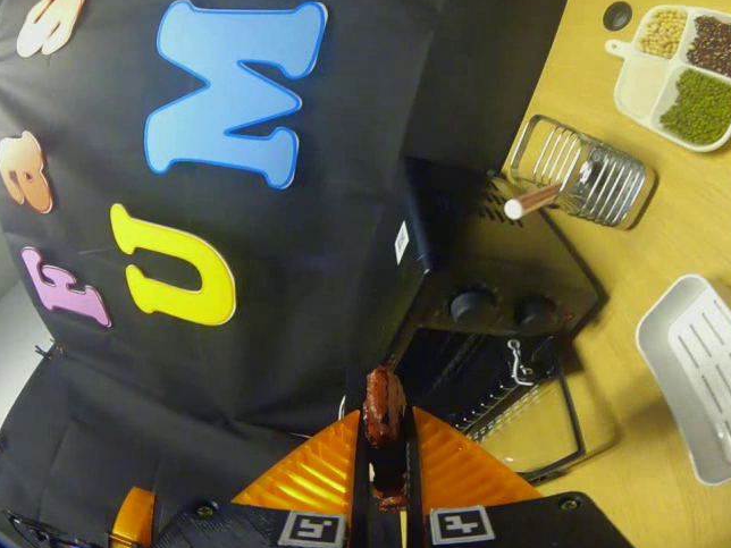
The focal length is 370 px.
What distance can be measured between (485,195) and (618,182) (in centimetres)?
15.4

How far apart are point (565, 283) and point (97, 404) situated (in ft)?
4.039

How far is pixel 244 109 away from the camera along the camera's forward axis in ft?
1.620

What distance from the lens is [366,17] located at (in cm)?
38.7

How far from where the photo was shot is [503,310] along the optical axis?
27.9 cm

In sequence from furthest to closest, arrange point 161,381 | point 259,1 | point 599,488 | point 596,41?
point 161,381
point 259,1
point 596,41
point 599,488

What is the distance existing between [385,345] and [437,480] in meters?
0.254

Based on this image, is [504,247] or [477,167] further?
[477,167]

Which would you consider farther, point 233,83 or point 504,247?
point 233,83

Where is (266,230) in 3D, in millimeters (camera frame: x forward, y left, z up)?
(632, 180, 87)

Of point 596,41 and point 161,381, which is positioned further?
point 161,381

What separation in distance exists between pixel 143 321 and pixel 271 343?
34.7 cm

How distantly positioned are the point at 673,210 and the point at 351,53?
46.1cm

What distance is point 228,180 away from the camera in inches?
22.60

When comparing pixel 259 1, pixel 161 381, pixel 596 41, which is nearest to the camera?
pixel 596 41

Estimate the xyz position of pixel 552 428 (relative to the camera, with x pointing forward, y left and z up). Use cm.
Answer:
(31.3, -19.3, -18.7)

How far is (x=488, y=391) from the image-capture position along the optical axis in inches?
14.48

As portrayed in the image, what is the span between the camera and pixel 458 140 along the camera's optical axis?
49.4 cm

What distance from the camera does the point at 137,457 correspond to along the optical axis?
2.833 ft

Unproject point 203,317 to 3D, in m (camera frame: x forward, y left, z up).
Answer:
(0.778, 0.376, -0.116)

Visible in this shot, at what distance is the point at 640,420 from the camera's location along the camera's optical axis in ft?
0.680

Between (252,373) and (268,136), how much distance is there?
63.3 centimetres

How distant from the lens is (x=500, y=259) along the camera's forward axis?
26.9 centimetres
